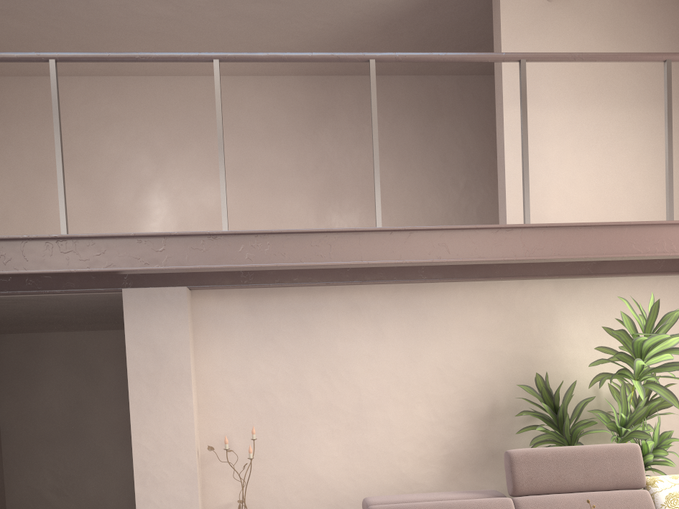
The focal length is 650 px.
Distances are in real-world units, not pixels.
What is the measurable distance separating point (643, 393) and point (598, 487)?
645mm

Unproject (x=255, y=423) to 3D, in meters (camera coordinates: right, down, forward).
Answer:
(-0.57, 1.12, 4.27)

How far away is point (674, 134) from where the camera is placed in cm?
498

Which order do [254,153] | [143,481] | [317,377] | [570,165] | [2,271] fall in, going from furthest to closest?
1. [254,153]
2. [570,165]
3. [317,377]
4. [143,481]
5. [2,271]

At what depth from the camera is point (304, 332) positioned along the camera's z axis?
4.42 m

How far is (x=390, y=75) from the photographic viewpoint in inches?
266

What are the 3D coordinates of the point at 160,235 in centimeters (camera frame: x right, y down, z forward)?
(-98, -9, 375)

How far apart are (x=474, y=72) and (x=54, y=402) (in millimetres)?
5222

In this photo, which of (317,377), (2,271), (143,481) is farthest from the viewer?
(317,377)

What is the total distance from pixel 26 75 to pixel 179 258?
12.1 ft

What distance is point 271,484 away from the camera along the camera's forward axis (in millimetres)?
4194

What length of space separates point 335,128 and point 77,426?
12.8 feet

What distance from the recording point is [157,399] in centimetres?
408

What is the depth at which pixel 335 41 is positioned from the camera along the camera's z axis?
20.1ft

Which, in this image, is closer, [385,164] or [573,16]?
[573,16]

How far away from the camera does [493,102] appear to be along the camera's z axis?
6801 millimetres

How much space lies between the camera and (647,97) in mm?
5020

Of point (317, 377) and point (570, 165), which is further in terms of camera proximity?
point (570, 165)

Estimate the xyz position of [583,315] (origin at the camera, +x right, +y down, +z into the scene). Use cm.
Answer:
(171, 42, 458)

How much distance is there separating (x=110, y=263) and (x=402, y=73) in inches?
155

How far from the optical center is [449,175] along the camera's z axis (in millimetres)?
6627

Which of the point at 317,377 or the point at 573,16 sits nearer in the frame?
the point at 317,377

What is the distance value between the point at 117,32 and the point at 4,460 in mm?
4104
